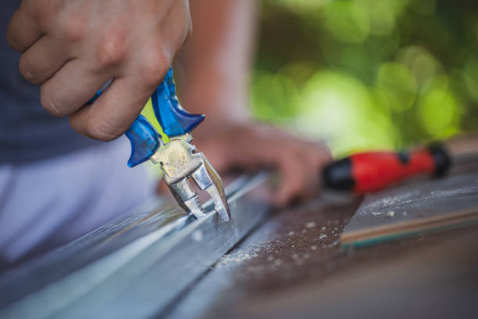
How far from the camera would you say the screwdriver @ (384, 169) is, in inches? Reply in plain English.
The camera is separated from the screwdriver @ (384, 169) by 21.9 inches.
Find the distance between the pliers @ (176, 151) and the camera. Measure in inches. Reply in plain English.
The range from the camera to the pliers @ (176, 151) is 15.6 inches.
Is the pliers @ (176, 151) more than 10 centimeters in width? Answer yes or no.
no
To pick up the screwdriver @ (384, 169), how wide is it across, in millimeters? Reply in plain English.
The screwdriver @ (384, 169) is roughly 31 millimeters across.
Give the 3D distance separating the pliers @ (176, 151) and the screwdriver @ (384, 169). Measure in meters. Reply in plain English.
As the crow flies, the pliers @ (176, 151) to the screwdriver @ (384, 169) is 0.233 meters.
